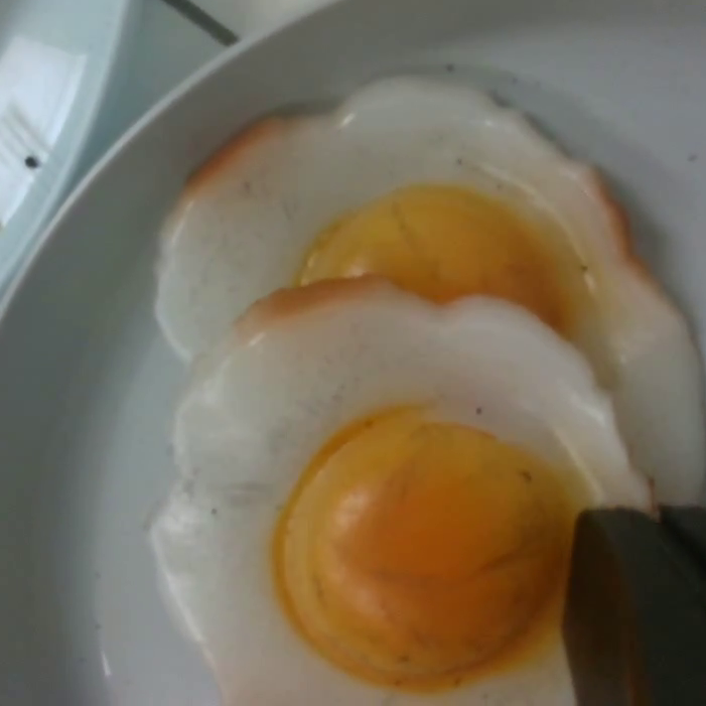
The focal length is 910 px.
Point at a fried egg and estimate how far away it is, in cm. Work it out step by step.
Location: (411, 188)
Endpoints: (189, 182), (688, 330)
Apparent size = √((688 − 189)² + (330 − 182)²) = 520 px
Real size ≈ 7.5 cm
Distance = focal length × real size / apparent size = 910 × 7.5 / 520 = 13.1 cm
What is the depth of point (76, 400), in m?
0.151
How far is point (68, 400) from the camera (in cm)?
15.1
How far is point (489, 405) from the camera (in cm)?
12.4
